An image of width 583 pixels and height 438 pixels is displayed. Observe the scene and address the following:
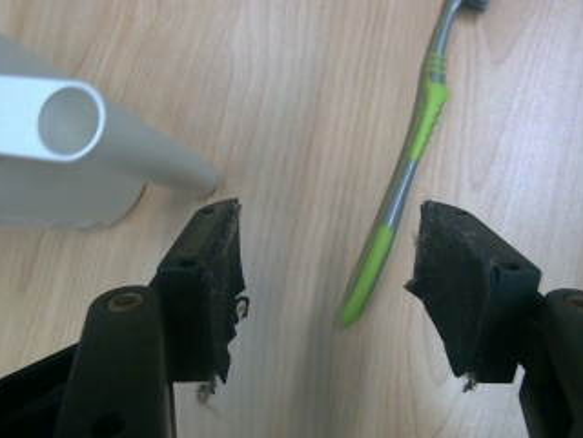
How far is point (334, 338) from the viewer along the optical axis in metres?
0.184

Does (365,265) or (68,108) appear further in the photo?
(365,265)

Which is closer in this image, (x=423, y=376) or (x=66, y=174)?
(x=66, y=174)

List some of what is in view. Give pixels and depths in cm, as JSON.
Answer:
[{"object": "handle", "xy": [403, 179], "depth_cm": 17.6}, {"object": "cup", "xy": [8, 128], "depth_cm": 11.1}]

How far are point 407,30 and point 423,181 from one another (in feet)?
0.242

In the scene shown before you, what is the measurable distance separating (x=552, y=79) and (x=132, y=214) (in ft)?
0.697

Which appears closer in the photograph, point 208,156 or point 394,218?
point 394,218

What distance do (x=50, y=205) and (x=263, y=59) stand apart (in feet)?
0.395

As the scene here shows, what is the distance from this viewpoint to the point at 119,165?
4.87 inches

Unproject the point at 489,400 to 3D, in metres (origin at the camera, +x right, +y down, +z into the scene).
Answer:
(0.085, 0.078, 0.169)

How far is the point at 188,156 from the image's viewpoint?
163 mm

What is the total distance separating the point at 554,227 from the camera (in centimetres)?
16.9

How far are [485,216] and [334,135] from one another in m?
0.078

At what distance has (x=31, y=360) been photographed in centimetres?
21.5

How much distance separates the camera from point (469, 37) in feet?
0.600

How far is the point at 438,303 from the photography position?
9.6 centimetres

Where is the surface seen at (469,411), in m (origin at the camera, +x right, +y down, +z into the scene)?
(0.077, 0.084, 0.170)

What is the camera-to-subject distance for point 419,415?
6.86 inches
